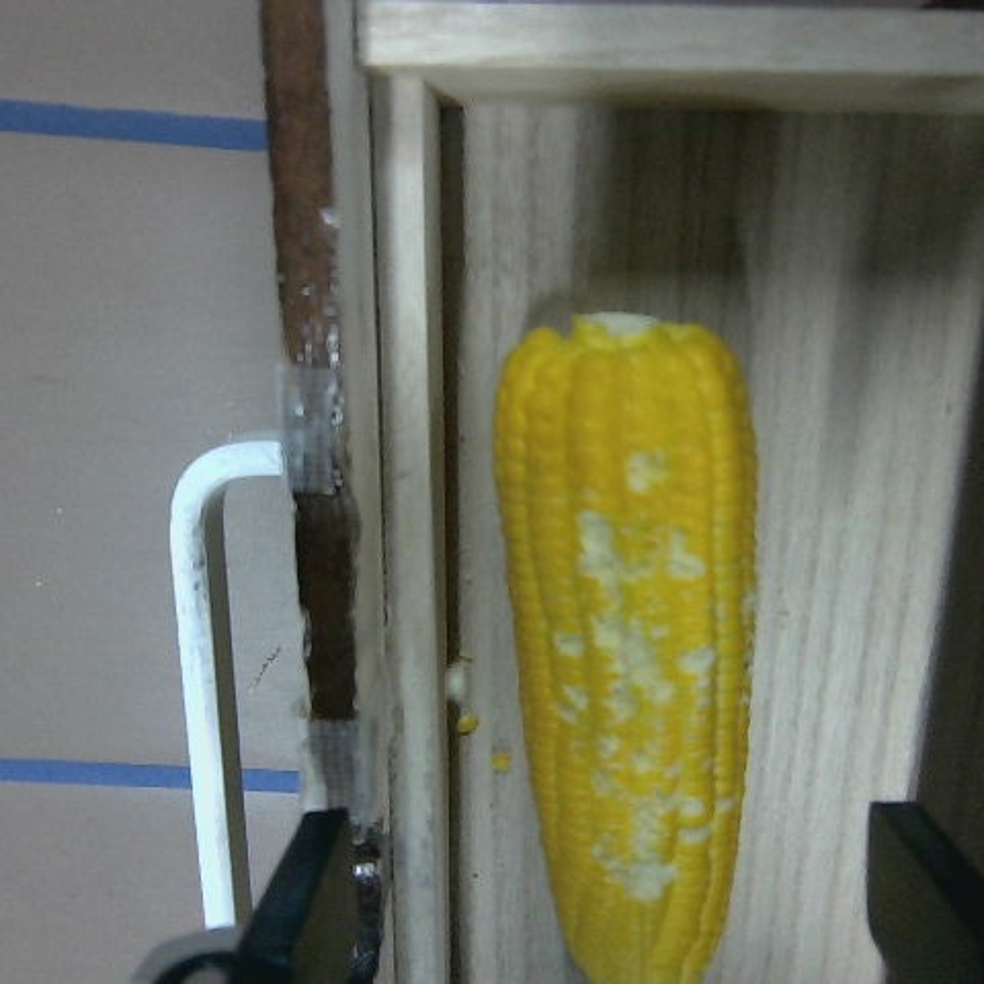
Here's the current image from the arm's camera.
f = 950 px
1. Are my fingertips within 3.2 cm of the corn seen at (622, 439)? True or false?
false
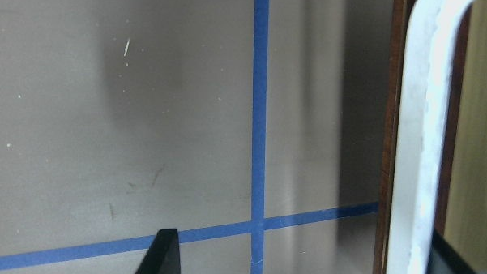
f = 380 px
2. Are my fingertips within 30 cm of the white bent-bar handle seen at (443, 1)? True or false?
true
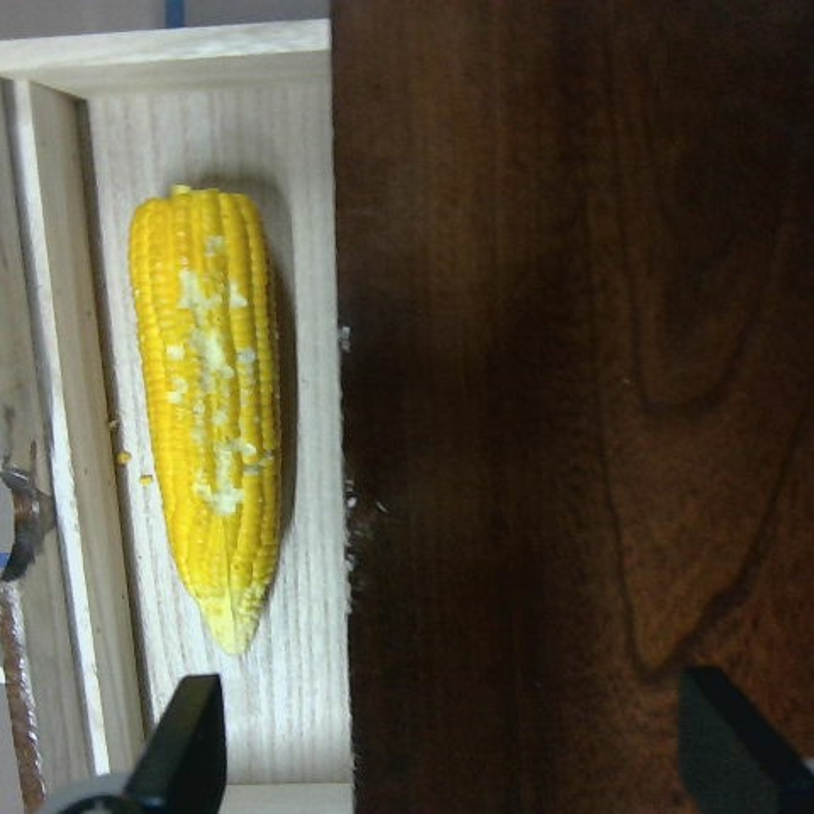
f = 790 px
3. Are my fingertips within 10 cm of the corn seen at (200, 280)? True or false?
false
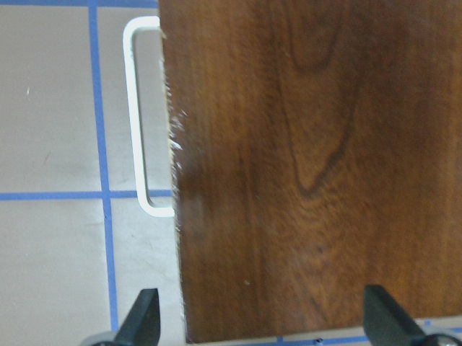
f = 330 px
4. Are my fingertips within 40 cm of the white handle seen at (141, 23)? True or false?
true
